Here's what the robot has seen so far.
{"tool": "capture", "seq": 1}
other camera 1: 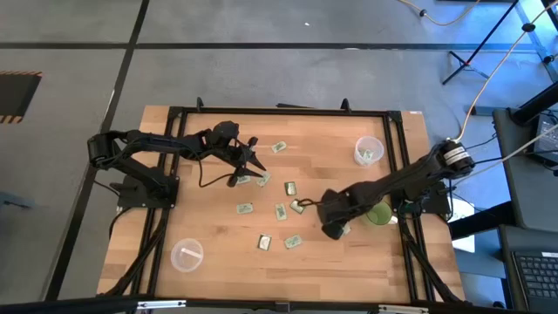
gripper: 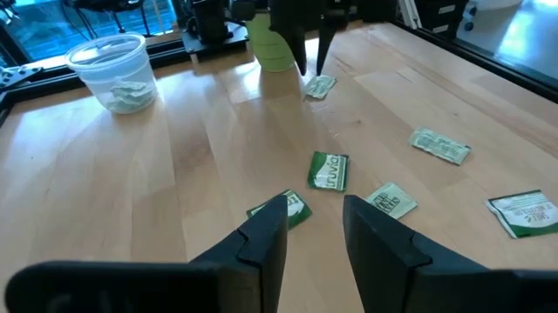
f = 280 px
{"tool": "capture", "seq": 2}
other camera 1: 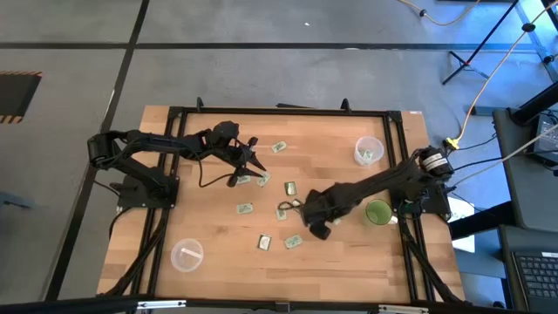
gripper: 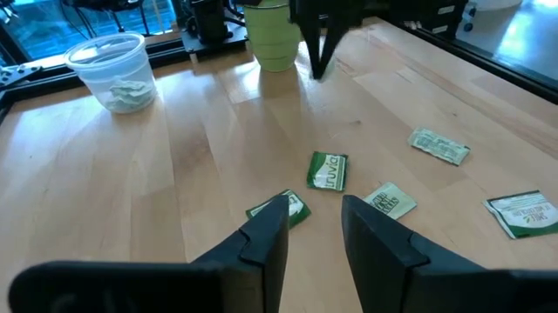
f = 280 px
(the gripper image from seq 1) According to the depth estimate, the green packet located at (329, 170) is 12.0 in from the camera.
